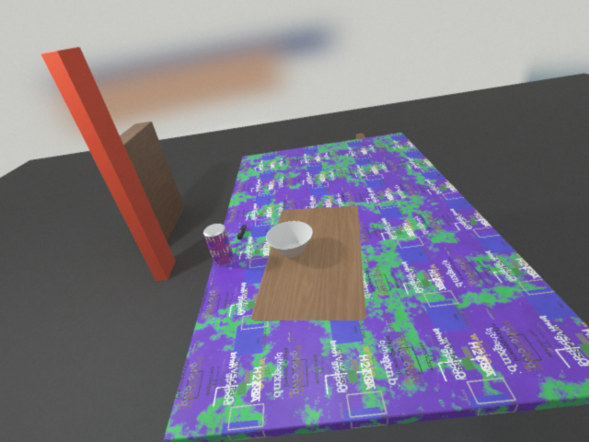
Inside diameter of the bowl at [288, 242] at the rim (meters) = 0.14 m
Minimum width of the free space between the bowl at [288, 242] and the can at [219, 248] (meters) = 0.12 m
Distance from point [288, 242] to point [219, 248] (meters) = 0.22 m
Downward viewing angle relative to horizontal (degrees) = 33°
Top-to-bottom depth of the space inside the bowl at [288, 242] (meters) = 0.06 m
